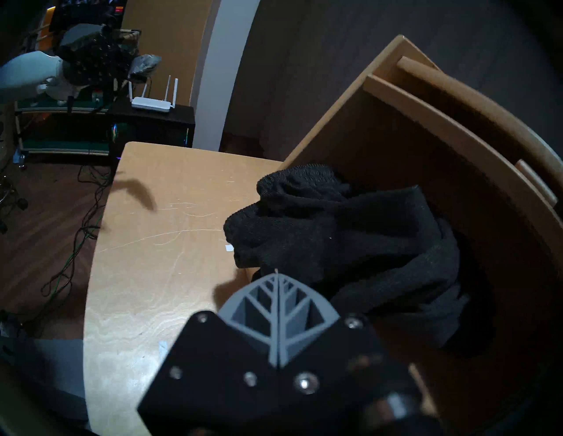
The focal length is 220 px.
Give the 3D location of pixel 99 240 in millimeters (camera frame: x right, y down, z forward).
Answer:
(-293, 38, 315)

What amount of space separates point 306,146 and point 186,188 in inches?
12.56

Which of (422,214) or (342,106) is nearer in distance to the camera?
(422,214)

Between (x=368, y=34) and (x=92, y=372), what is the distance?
1.78m

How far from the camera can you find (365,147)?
29.9 cm

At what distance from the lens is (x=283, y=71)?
6.809ft

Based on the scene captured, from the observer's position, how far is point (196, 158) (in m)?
0.57

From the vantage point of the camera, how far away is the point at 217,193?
502 mm

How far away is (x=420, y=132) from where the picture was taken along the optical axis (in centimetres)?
28.8

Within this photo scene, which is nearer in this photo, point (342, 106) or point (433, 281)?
point (433, 281)

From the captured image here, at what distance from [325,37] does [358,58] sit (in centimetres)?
50.7

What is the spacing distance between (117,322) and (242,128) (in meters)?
2.60

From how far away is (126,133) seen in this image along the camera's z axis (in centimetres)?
103.2

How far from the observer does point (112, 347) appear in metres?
0.22

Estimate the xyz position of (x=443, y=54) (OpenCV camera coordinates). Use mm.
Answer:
(746, -735, 758)

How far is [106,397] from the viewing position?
0.592ft

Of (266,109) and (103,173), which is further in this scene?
(266,109)

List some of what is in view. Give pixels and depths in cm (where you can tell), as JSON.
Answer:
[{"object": "pants", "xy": [351, 244]}, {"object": "white router", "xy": [151, 103], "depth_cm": 104.6}]
